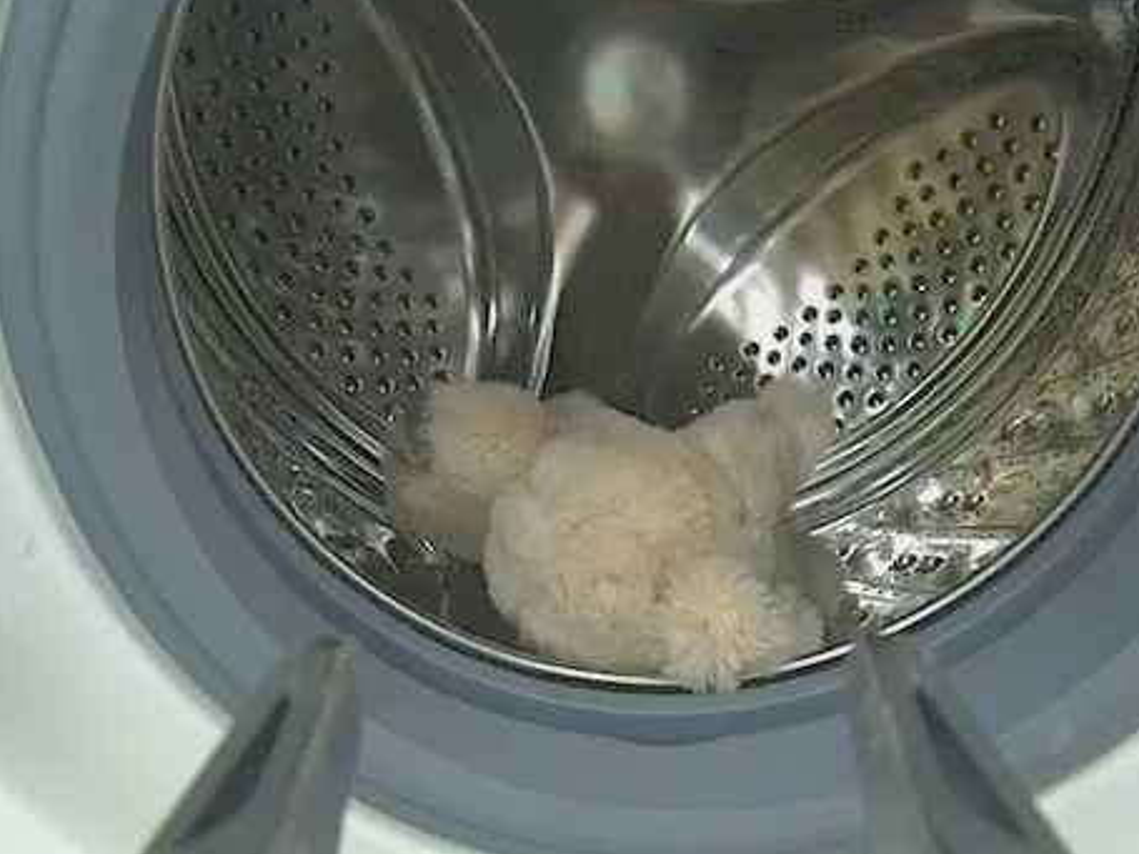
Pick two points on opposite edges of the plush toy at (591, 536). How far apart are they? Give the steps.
Actual size ≈ 14.2 cm
Endpoints: (424, 538), (785, 535)
Size in pixels = √((785 − 424)² + (538 − 535)²) = 361 px
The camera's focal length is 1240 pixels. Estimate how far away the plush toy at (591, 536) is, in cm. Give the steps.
Distance from the camera = focal length × actual size / size in pixels = 1240 × 14.2 / 361 = 48.8 cm
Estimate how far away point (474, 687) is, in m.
0.43
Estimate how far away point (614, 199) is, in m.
0.65
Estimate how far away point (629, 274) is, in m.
0.67
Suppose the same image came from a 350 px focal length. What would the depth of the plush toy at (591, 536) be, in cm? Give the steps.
Distance from the camera = focal length × actual size / size in pixels = 350 × 14.2 / 361 = 13.8 cm
